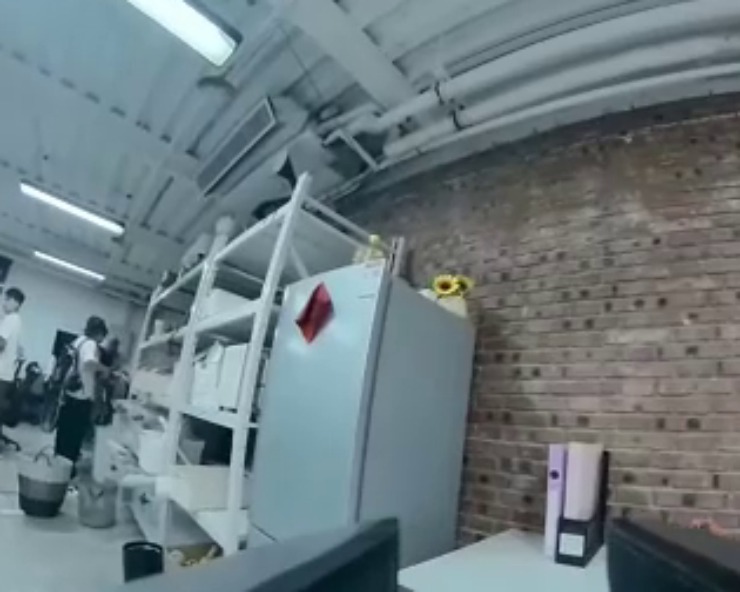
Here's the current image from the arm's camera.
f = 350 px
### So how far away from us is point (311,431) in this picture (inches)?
41.4 inches

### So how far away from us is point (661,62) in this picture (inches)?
38.6 inches

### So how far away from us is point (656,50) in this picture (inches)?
38.2 inches

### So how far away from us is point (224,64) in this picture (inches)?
73.8 inches

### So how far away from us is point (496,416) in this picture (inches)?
49.5 inches

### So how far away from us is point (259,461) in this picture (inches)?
48.4 inches

